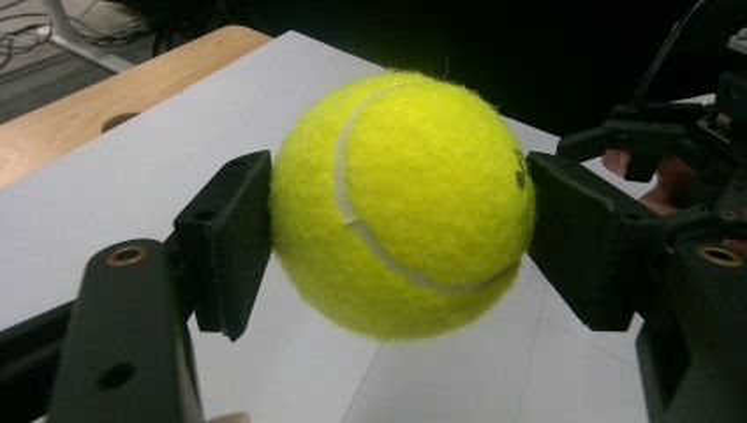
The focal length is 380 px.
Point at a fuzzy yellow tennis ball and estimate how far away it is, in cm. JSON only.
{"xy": [402, 189], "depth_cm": 6.5}
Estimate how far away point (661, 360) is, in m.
0.07
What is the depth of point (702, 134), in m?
0.25
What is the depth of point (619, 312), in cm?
7.8
